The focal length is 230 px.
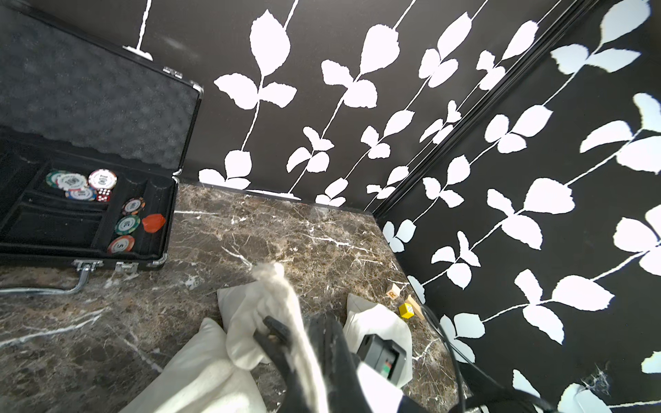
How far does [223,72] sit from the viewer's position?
47.0 cm

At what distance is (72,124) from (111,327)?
33.8 centimetres

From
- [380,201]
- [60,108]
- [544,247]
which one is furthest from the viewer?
[380,201]

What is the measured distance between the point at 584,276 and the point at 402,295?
0.46 metres

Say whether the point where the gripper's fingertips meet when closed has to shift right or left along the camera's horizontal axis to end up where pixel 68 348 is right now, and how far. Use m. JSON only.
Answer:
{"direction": "left", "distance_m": 0.336}

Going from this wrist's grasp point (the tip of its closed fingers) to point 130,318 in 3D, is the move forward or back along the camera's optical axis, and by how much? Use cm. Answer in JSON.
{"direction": "forward", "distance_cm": 26.2}

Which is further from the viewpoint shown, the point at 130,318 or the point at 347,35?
the point at 347,35

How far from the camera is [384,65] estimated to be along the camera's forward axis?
57.9 centimetres

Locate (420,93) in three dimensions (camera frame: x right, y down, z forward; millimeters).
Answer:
(283, -297, 681)

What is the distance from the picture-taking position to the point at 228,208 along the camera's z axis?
1.970ft

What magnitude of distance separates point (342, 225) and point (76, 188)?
67.4cm

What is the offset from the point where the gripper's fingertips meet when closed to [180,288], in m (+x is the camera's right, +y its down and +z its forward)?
(-0.264, 0.100, 0.327)

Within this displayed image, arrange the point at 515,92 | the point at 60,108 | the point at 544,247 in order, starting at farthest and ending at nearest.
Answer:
the point at 515,92
the point at 544,247
the point at 60,108

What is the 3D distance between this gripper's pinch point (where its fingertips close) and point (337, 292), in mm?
564

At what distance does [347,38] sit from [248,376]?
0.61 meters

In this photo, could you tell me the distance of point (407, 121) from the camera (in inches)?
29.39

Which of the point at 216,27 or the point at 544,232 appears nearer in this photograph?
the point at 216,27

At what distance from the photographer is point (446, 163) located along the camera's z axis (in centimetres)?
88.7

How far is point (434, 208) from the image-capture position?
2.955 ft

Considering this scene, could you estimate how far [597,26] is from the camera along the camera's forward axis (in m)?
0.62

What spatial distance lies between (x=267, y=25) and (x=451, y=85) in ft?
1.83

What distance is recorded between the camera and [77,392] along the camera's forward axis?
0.934 feet

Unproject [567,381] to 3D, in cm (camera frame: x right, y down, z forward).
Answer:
(61.3, 42.8, 58.3)

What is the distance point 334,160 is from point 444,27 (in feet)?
1.39

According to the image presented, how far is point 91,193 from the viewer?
42.7 cm

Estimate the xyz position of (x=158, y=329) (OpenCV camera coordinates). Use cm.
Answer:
(-26.4, 19.2, 36.8)

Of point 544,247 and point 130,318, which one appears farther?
point 544,247
